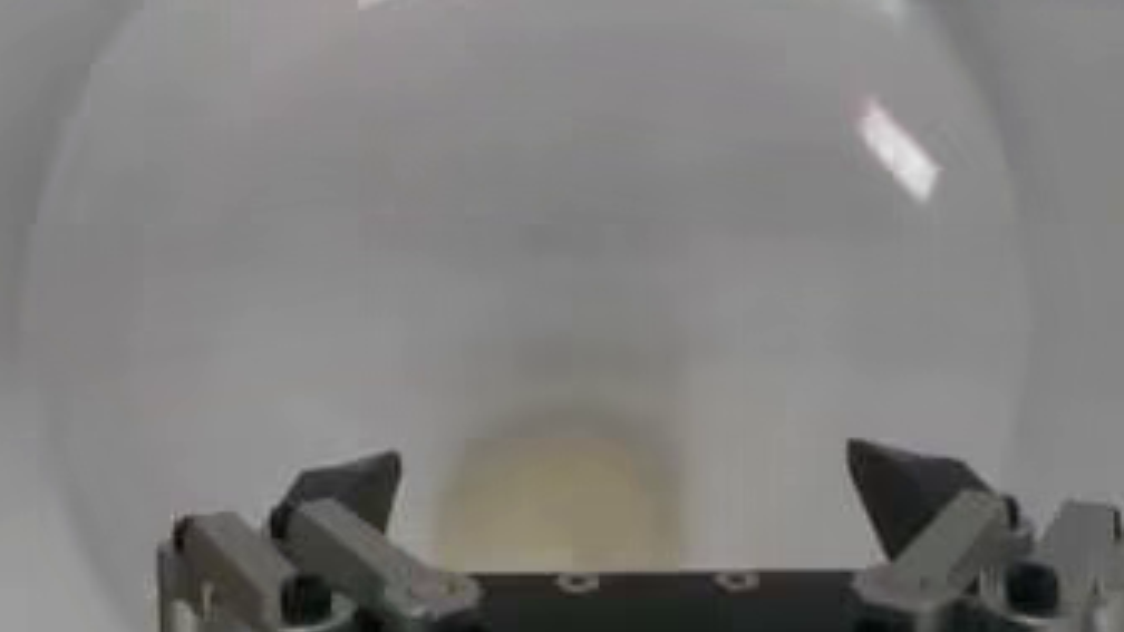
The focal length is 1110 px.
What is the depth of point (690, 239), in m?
0.368
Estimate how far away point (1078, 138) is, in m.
0.403
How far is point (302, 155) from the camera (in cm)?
34.2
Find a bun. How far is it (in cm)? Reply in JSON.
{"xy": [563, 496], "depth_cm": 36.2}
